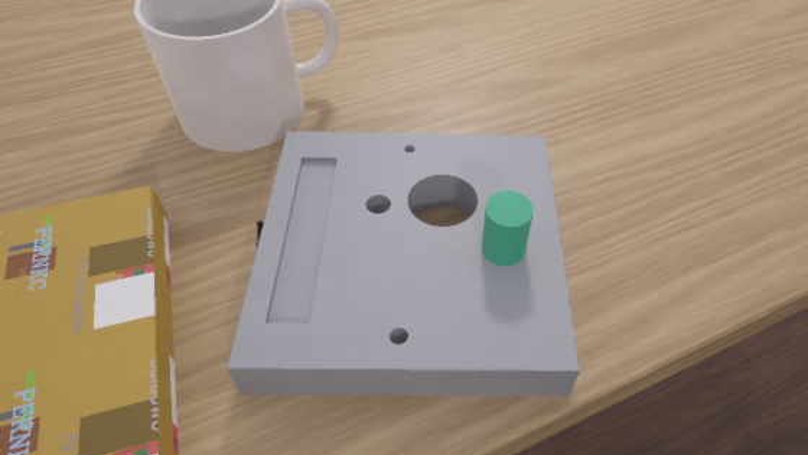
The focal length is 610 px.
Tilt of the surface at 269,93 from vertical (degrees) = 0
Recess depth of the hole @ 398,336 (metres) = 0.01
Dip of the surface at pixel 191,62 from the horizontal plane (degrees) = 90
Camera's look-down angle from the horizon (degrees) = 50
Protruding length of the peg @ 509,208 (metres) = 0.03
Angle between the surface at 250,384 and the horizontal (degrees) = 90
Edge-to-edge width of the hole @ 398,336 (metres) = 0.01
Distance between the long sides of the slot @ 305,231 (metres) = 0.02
